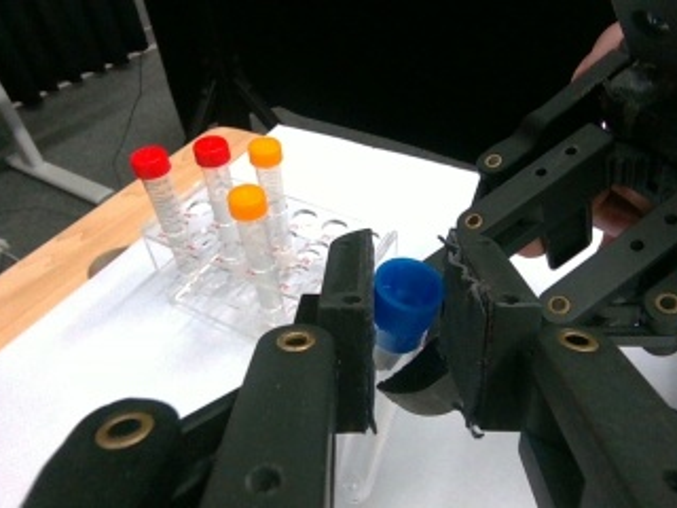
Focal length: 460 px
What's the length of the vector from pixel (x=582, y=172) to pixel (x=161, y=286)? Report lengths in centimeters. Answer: 33
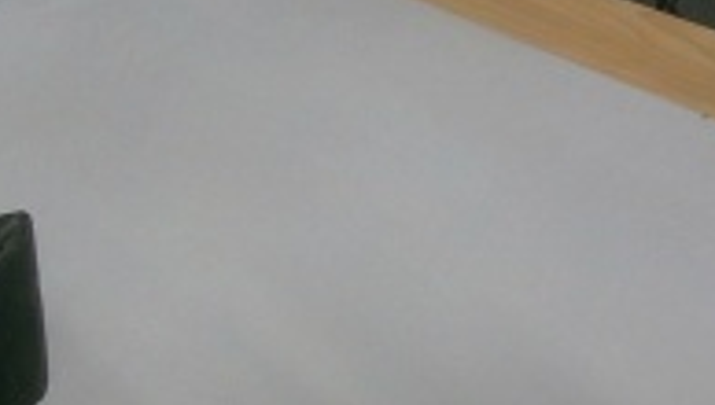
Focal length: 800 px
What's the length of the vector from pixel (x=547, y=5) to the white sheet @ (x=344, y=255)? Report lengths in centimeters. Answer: 24
